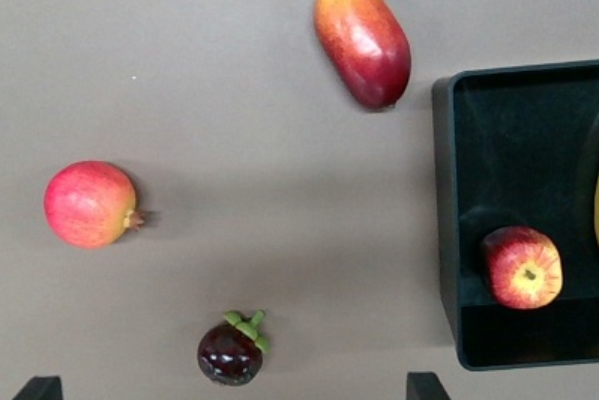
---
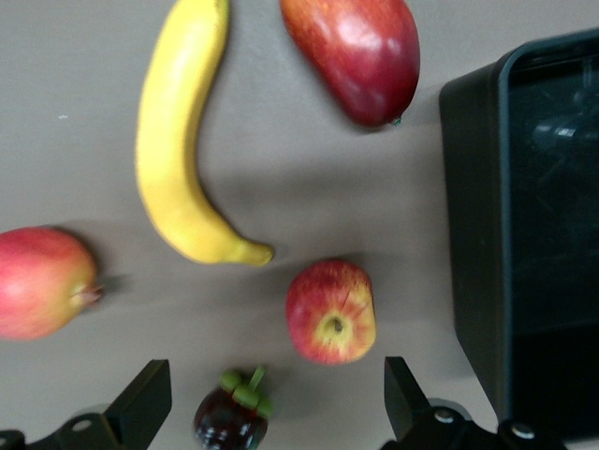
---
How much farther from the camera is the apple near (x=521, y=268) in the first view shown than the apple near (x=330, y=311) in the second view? 0.245 metres
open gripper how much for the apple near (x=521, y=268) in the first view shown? about 0.061 metres
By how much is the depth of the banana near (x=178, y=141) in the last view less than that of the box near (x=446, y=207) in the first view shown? 0.250 metres
